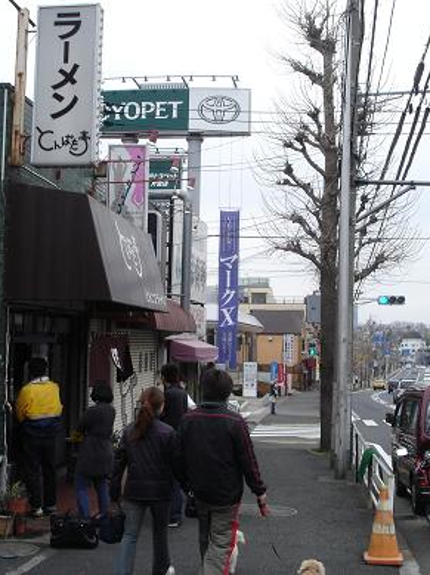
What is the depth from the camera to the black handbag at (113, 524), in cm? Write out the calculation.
Opposite edges: (111, 509), (111, 544)
True span across the view ≈ 31.0 cm
Apparent span = 544 - 509 = 35 px
Focal length ≈ 770 px
Depth = focal length × true span / apparent span = 770 × 31.0 / 35 = 682.0 cm
